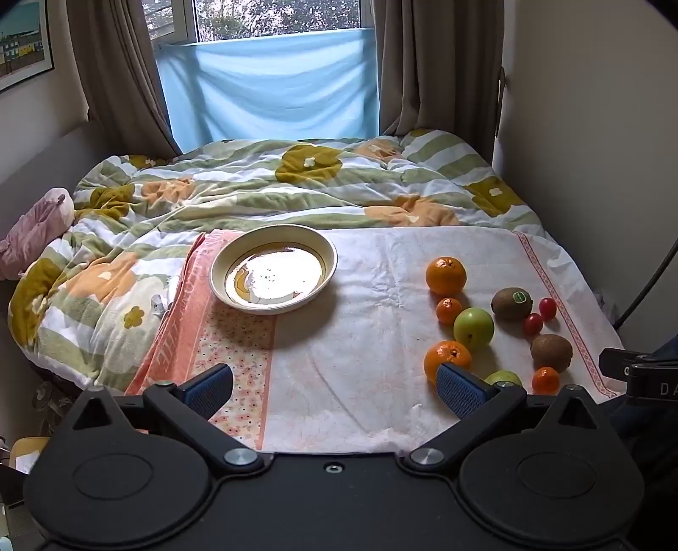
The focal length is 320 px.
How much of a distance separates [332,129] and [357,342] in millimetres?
1472

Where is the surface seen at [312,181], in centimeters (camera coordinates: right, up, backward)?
(-7.9, 38.9, -104.4)

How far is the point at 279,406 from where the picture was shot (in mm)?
343

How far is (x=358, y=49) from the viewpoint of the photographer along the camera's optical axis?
1.229 m

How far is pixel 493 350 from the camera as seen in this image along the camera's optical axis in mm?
381

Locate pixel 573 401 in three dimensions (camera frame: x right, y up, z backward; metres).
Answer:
(0.074, -0.034, -0.074)

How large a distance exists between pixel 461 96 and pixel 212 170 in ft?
3.949

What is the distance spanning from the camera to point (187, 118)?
1.422m

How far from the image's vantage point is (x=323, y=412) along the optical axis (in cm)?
33.7

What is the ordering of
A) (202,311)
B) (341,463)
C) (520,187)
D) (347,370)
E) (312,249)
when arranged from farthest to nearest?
1. (520,187)
2. (312,249)
3. (202,311)
4. (347,370)
5. (341,463)

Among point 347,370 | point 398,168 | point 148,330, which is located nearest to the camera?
point 347,370

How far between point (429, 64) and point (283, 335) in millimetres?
1305

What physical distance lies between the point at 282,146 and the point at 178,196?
463mm

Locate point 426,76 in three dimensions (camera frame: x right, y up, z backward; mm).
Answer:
(393, 935, -1081)

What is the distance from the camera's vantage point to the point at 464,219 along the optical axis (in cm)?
88.3

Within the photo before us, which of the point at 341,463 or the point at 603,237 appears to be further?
the point at 603,237

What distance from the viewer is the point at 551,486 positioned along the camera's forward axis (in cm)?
4.3

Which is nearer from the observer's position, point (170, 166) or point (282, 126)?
point (170, 166)

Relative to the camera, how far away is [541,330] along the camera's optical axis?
39.6 cm

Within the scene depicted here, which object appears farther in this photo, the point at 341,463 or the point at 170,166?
the point at 170,166

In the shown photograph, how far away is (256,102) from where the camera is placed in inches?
55.58

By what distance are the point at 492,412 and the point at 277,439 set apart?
0.949ft

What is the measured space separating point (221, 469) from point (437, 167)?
1.303m
